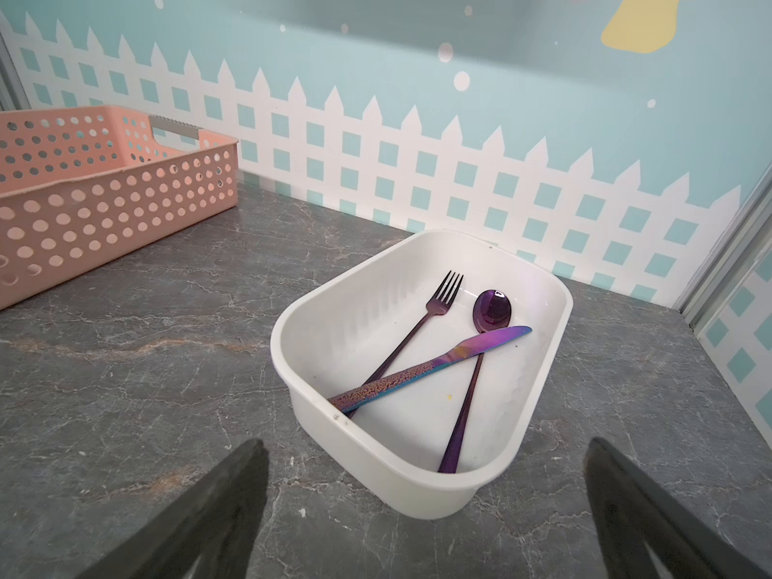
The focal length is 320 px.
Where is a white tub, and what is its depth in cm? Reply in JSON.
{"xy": [291, 321], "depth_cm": 21.5}
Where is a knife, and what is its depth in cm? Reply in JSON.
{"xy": [435, 363], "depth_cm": 27.9}
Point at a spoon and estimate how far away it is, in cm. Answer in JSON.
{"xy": [491, 311], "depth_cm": 33.3}
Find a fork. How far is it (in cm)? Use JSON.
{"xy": [423, 325], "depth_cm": 32.5}
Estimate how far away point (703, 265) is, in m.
0.448
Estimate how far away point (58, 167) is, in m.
0.410
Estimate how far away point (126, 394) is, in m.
0.220
